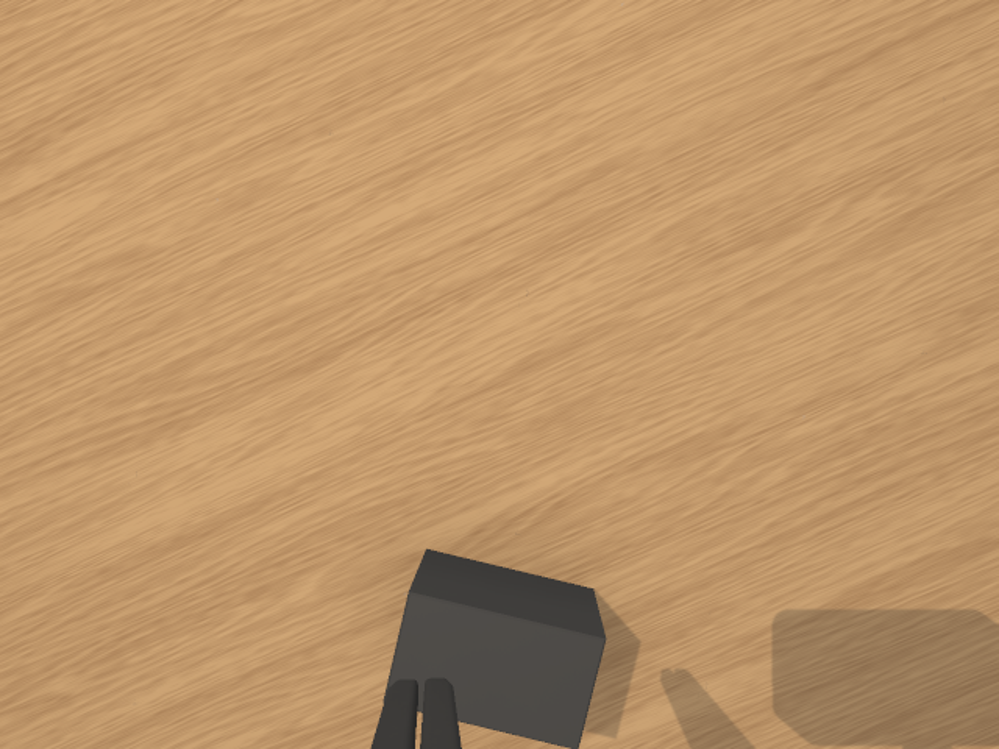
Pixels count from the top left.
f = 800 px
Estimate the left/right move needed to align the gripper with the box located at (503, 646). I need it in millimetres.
Right by 18 mm.
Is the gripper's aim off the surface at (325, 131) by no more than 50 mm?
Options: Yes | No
No
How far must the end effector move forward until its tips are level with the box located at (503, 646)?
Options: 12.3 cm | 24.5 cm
12.3 cm
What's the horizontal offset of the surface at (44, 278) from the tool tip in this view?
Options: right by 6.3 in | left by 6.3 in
left by 6.3 in
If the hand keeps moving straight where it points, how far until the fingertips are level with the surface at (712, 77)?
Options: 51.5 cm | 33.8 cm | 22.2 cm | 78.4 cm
22.2 cm
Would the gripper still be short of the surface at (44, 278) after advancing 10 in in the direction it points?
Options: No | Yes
No
